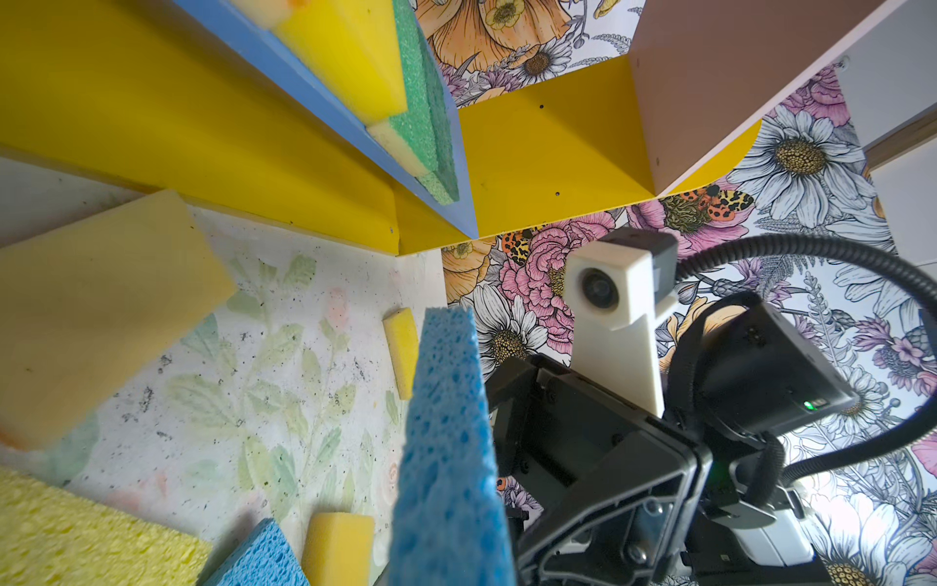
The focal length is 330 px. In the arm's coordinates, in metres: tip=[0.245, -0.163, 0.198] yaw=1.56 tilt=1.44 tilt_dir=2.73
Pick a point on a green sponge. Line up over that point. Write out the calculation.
Green sponge: pixel (415, 135)
Going straight down, the gripper lands at: (23, 509)
Offset right in the picture ≈ -0.010 m (measured in the arm's xy plane; from this camera angle, the point appears right of the landing spot)
Offset up in the picture ≈ 0.171 m
Picture right, in the arm's axes = (cos(yaw), sin(yaw)) = (cos(1.56), sin(1.56)) = (0.011, 1.000)
Picture up, in the arm's axes = (-sin(yaw), cos(yaw)) = (-1.000, 0.011)
Move = offset right × picture right + offset up × picture up = -0.010 × (0.011, 1.000) + 0.171 × (-1.000, 0.011) = (-0.171, -0.008) m
New position = tip + move = (0.245, -0.163) + (-0.171, -0.008) = (0.074, -0.171) m
Distance to move = √((-0.171)² + (-0.008)²) = 0.171 m
Lined up before moving (within 0.02 m)? 0.171 ≥ 0.02, so no
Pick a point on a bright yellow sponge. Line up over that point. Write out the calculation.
Bright yellow sponge: pixel (339, 35)
Going straight down, the gripper lands at: (23, 509)
Offset right in the picture ≈ -0.074 m (measured in the arm's xy plane; from this camera angle, the point appears right of the landing spot)
Offset up in the picture ≈ 0.123 m
Picture right, in the arm's axes = (cos(yaw), sin(yaw)) = (cos(1.56), sin(1.56)) = (0.011, 1.000)
Picture up, in the arm's axes = (-sin(yaw), cos(yaw)) = (-1.000, 0.011)
Move = offset right × picture right + offset up × picture up = -0.074 × (0.011, 1.000) + 0.123 × (-1.000, 0.011) = (-0.124, -0.073) m
New position = tip + move = (0.245, -0.163) + (-0.124, -0.073) = (0.121, -0.236) m
Distance to move = √((-0.124)² + (-0.073)²) = 0.144 m
Lined up before moving (within 0.02 m)? 0.144 ≥ 0.02, so no
